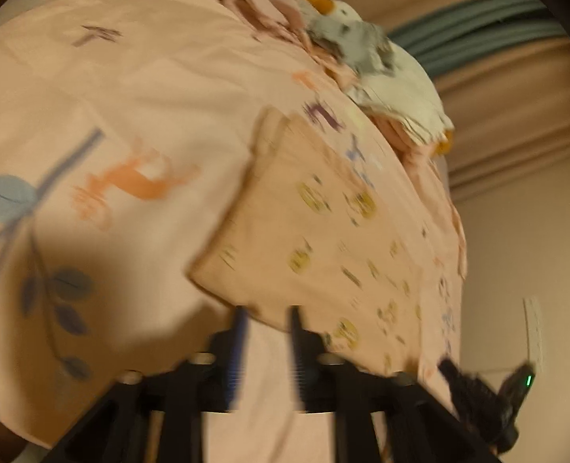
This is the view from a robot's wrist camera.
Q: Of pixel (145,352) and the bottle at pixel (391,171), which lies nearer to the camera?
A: I'd need a view that shows the bottle, and this one doesn't.
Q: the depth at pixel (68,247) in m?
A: Approximately 0.089 meters.
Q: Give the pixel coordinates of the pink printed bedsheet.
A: (115,98)
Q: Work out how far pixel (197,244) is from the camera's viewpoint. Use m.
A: I'd estimate 0.145 meters.
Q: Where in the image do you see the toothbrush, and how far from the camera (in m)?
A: I can't find the toothbrush in this picture.
